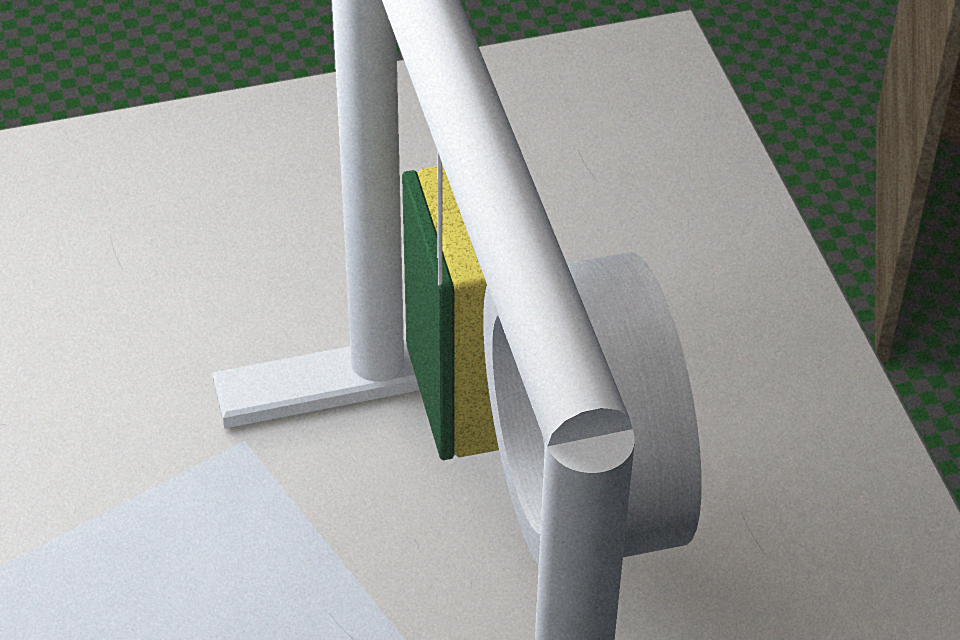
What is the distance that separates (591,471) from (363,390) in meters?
0.43

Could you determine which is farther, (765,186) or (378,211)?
(765,186)

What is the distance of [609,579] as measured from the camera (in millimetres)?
662

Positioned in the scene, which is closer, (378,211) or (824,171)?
(378,211)

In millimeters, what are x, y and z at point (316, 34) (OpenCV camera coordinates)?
(-204, -356, 2668)

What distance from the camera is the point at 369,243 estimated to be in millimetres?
973

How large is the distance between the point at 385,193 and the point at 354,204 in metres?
0.02

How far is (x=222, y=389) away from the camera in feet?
3.41

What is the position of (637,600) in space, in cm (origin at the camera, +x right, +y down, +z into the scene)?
(7.2, 12.8, 97.4)

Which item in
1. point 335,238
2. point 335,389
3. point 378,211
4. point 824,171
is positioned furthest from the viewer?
point 824,171

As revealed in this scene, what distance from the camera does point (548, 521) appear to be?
646 mm

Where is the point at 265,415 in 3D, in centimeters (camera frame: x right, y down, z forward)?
(-10.4, 4.6, 103.7)

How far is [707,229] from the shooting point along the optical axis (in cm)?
113.5

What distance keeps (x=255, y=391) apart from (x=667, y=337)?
1.279 ft

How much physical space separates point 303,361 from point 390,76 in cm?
19.8

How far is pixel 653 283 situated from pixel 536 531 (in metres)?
0.10

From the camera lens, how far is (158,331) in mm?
1082

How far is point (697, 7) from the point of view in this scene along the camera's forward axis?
2711 mm

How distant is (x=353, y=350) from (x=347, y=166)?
12.5 cm

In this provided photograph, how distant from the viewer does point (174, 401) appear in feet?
3.45

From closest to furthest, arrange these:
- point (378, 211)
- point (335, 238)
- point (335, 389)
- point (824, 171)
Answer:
point (378, 211) → point (335, 389) → point (335, 238) → point (824, 171)

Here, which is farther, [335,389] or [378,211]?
[335,389]

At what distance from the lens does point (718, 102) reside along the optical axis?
1.20 meters
